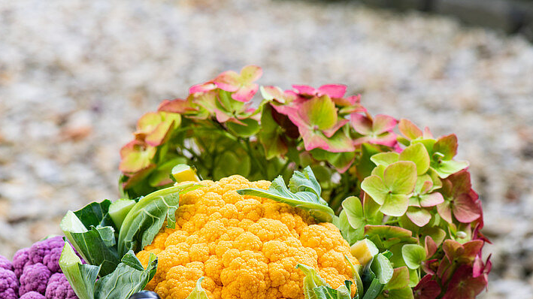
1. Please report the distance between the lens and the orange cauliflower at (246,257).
Approx. 82.9 centimeters.
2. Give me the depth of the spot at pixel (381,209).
Approx. 90.7 centimeters.
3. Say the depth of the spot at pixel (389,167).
Approx. 91.0 centimeters.
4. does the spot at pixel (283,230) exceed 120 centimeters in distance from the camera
No.
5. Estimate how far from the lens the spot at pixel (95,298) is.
Approx. 81.9 centimeters.
